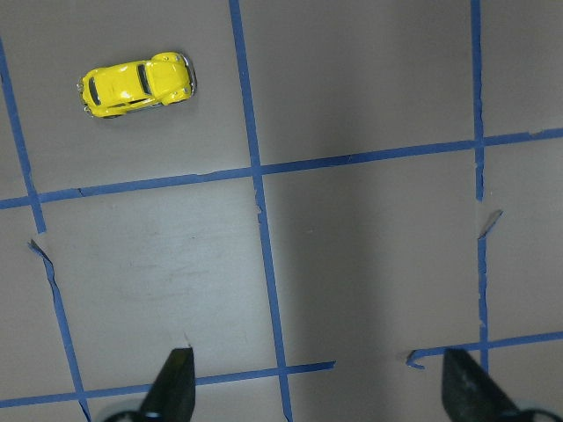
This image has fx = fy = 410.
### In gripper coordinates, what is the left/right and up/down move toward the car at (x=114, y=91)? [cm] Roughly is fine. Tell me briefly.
Shift 18 centimetres left and 15 centimetres up.

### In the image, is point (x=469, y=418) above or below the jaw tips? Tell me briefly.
Point (x=469, y=418) appears below the jaw tips in the image.

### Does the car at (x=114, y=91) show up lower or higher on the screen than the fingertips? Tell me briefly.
The car at (x=114, y=91) is higher in the image.

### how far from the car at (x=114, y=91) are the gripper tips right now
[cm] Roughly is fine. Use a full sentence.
The distance separating the car at (x=114, y=91) from the fingertips is 34 centimetres.

